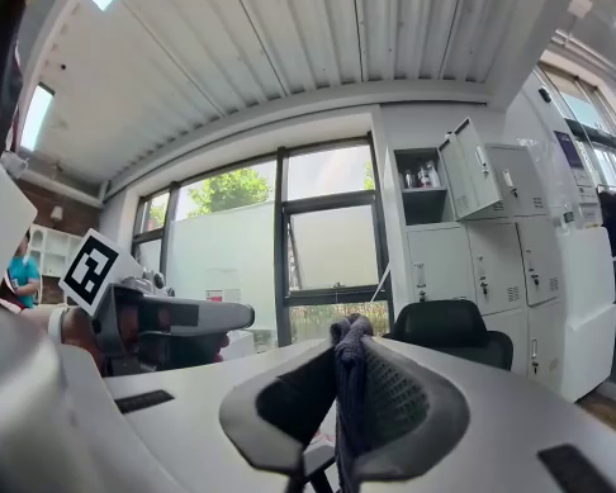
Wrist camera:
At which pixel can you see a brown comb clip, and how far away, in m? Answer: No brown comb clip in view.
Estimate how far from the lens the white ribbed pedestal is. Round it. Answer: White ribbed pedestal not found.
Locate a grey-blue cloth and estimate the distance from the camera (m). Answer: (346, 363), 0.09 meters
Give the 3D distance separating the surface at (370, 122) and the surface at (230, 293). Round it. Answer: About 1.92 meters.
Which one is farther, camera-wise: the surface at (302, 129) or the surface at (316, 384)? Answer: The surface at (302, 129).
